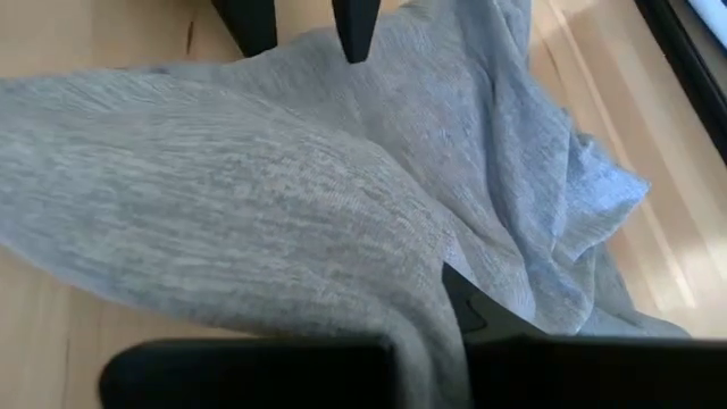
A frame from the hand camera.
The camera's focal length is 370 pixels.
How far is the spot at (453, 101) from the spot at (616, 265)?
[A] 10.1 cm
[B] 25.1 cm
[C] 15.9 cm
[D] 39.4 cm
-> C
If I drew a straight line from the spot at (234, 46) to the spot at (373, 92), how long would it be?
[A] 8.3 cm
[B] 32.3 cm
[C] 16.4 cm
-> A
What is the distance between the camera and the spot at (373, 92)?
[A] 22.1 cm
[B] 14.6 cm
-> A
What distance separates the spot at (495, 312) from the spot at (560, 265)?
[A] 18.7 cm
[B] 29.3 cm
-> A
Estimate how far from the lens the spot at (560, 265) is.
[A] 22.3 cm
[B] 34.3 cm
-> A
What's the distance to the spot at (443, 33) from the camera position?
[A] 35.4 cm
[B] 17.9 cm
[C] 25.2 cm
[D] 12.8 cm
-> C
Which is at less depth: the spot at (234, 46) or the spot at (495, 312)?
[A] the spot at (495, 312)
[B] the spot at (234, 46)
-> A
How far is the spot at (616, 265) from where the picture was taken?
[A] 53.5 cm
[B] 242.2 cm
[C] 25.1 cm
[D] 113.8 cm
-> C
